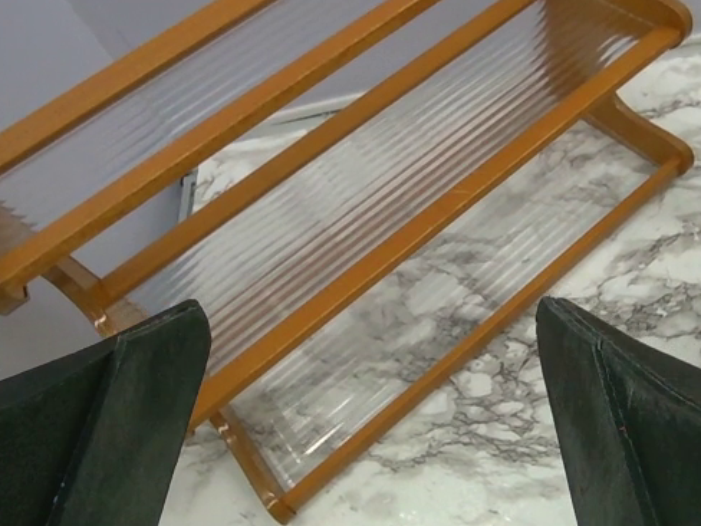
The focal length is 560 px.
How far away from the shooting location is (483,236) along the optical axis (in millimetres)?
554

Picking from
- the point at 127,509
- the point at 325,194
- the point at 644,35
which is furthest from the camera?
the point at 325,194

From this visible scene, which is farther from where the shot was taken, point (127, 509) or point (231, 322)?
point (231, 322)

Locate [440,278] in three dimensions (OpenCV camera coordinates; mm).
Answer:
(88, 14, 544)

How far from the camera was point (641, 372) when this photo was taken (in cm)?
8.9

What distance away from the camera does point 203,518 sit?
0.49 metres

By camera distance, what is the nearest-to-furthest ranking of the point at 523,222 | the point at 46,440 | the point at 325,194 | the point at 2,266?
the point at 46,440 → the point at 2,266 → the point at 523,222 → the point at 325,194

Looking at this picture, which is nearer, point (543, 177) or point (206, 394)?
point (206, 394)

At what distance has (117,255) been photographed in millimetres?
463

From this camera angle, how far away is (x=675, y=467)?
0.246 feet

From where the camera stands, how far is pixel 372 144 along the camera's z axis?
2.130 ft

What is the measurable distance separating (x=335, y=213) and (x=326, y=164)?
7.3 centimetres

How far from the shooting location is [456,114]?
616mm

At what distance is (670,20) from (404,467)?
421 millimetres

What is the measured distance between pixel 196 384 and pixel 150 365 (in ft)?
0.09

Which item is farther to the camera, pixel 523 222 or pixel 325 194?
pixel 325 194

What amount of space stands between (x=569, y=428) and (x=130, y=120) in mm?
298

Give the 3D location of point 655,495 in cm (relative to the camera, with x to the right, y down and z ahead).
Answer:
(4.6, 3.5, 8.1)

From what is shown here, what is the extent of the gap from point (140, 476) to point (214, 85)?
0.27 metres

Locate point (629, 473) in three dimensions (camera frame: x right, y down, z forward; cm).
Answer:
(4.6, 3.5, 9.0)

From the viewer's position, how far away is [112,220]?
0.29m

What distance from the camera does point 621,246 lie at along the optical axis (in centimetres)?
51.2

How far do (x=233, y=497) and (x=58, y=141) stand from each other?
0.32 m
